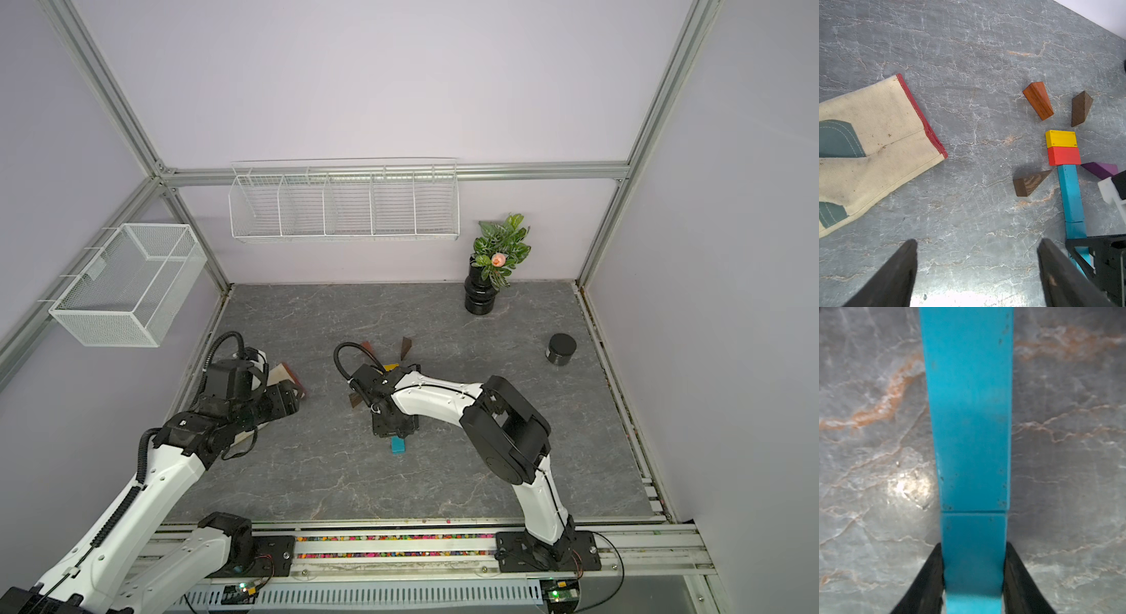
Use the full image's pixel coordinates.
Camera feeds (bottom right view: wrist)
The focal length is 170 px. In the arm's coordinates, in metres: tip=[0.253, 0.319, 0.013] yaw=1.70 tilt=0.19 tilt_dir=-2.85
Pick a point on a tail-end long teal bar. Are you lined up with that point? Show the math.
Tail-end long teal bar: at (972, 530)
Where the gripper would land: (972, 555)
Gap right in the image ≈ 0.000 m
Gap up in the image ≈ 0.025 m
Image right, in the arm's axes = (cos(yaw), sin(yaw)) = (cos(1.70), sin(1.70)) = (-0.129, 0.992)
Image up, in the arm's axes = (-sin(yaw), cos(yaw)) = (-0.992, -0.129)
Move = gap right × image right + gap up × image up = 0.000 × (-0.129, 0.992) + 0.025 × (-0.992, -0.129) = (-0.025, -0.003) m
Target = tip + move = (0.253, 0.319) + (-0.025, -0.003) = (0.228, 0.316) m
Length of the move = √((-0.025)² + (-0.003)²) = 0.025 m
Lined up (within 0.02 m)? 0.025 ≥ 0.02, so no
